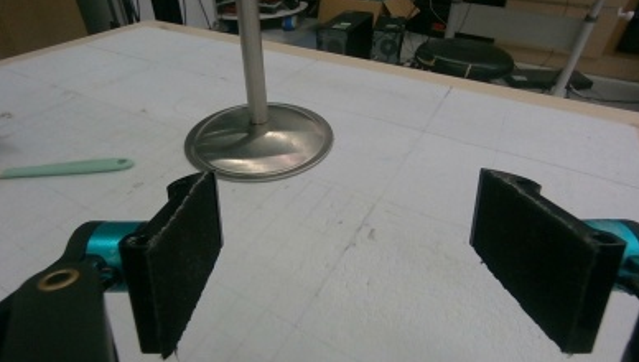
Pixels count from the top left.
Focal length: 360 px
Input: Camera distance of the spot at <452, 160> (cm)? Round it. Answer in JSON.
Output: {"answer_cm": 34}
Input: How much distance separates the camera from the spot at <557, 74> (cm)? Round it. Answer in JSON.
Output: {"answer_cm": 177}
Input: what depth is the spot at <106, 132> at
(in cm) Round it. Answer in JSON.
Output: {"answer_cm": 37}
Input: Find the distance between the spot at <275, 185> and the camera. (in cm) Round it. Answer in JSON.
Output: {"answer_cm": 30}
